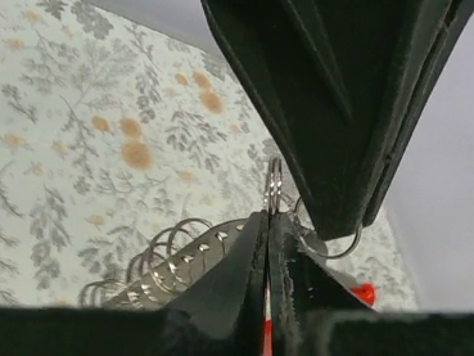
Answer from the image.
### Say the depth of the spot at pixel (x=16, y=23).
approx. 604mm

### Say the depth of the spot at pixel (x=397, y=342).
approx. 33mm

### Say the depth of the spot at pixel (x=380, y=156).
approx. 129mm

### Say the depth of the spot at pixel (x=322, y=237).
approx. 147mm

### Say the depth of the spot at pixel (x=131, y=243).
approx. 535mm

